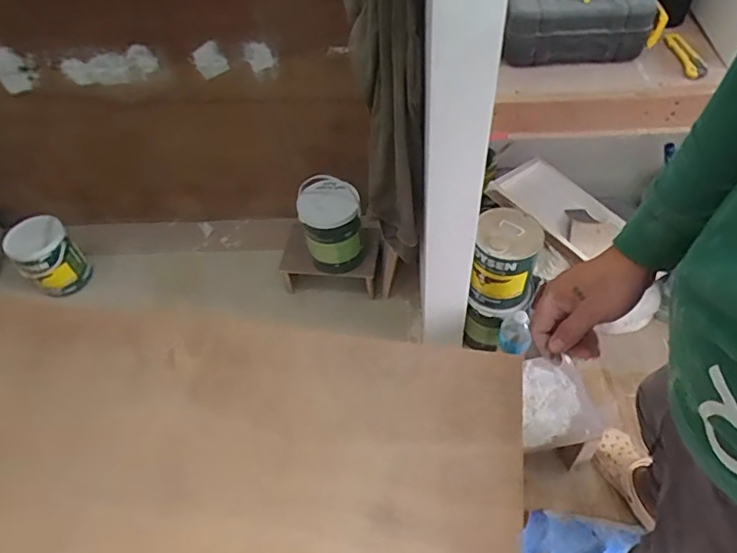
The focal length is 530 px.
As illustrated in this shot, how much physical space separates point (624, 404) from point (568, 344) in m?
1.01

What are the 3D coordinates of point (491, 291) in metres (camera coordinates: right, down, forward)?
(0.307, 0.038, 1.309)

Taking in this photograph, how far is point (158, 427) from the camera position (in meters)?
0.68

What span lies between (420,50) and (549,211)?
0.75 m

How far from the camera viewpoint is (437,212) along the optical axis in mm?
1071

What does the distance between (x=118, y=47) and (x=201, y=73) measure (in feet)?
1.29

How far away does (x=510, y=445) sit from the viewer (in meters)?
0.64

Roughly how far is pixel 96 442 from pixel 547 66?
0.94 m

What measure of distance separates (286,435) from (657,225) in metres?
0.48

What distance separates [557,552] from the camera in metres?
1.20

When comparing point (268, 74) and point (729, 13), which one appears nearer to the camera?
point (729, 13)

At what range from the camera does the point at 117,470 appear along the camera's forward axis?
64.5cm

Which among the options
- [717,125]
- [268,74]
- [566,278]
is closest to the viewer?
[717,125]

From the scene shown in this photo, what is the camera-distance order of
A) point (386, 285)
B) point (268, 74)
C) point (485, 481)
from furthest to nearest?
1. point (386, 285)
2. point (268, 74)
3. point (485, 481)

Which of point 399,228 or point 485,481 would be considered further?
point 399,228

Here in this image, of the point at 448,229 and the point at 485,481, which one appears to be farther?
the point at 448,229

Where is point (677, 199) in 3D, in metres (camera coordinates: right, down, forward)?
(0.275, -0.068, 0.470)

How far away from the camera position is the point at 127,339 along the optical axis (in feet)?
2.56

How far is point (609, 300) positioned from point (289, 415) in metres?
0.41

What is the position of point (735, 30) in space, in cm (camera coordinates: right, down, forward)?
(65.0, -43.6, 93.3)

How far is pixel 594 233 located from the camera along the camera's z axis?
1393 millimetres

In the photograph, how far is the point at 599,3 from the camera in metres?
0.92

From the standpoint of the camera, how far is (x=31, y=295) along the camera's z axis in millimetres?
1783
